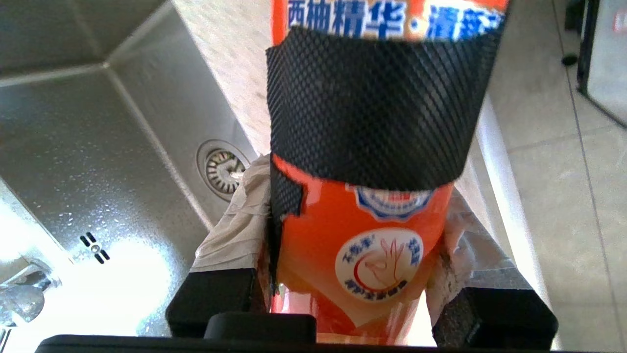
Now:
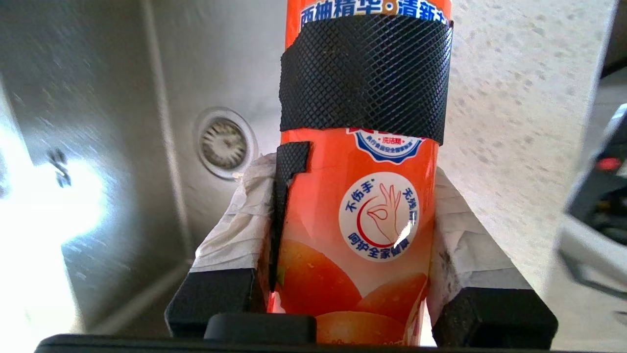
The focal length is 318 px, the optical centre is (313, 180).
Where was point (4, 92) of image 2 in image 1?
[24, 204]
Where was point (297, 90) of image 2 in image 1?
on the gripper
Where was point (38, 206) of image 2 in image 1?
[88, 284]
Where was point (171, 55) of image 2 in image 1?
[151, 111]
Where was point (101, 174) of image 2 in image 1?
[132, 239]
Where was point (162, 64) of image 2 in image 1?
[149, 122]
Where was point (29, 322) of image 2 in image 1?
out of view
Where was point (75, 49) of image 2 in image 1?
[67, 144]
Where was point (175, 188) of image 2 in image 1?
[207, 225]
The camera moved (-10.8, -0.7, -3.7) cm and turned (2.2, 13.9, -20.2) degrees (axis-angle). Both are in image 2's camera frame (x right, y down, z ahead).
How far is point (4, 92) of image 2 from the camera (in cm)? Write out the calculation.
Same point in image 1: (24, 204)
Lens distortion: small
With the camera's turn undone = (24, 204) rotated by (-2.2, -13.9, 20.2) degrees = (-147, 75)
Shift in x = -147 − 4 = -151 px
Pixels from centre = -147 − 313 = -460 px
Depth = (focal length × move right − pixels from centre × move ahead) / shift = (318 × (-10.8) − (-460) × (-3.7)) / (-151) = (-3434.4 − 1702) / (-151) = -5136.4 / (-151) = 34.0 cm
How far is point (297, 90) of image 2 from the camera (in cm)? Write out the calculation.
Same point in image 1: it moves with the camera, so can't triangulate
Estimated depth ≈ 10.2 cm
